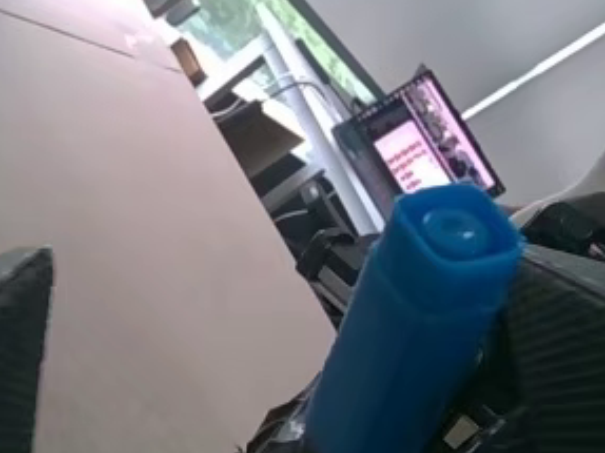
Report the depth value at the blue cap at pixel (x=414, y=331).
Answer:
around 9.2 centimeters
Estimate how far from the lens point (x=412, y=403) is.
Answer:
around 10.0 centimeters
Depth reading at point (x=9, y=274)?
Answer:
around 8.7 centimeters
Tell me which of point (x=199, y=331) and point (x=220, y=218) sits nearer to the lens.
Answer:
point (x=199, y=331)
Depth check: which is nearer the camera, point (x=473, y=308) or point (x=68, y=154)?
Answer:
point (x=473, y=308)
Need depth of point (x=220, y=146) from the camera.
Answer:
around 65.8 centimeters
Let me check the distance from point (x=220, y=218) to the blue cap at pixel (x=414, y=331).
Answer:
around 46.7 centimeters
